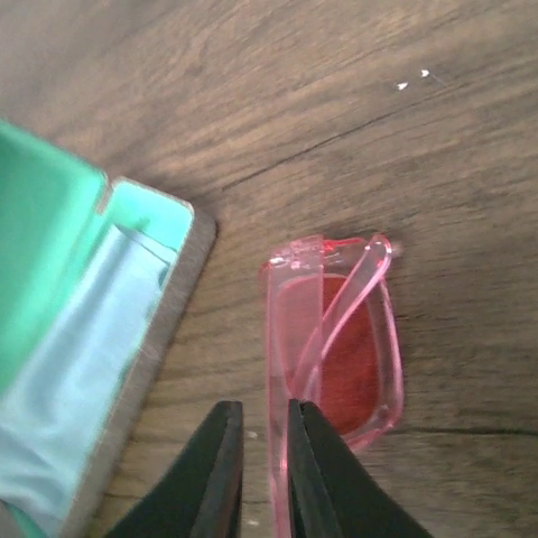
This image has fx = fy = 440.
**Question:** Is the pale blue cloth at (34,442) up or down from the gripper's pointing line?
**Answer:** Move down.

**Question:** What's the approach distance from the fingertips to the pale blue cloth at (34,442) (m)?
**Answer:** Around 0.078 m forward.

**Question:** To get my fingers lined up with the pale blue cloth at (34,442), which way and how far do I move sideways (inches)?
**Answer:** 4.3 in to the left, roughly.

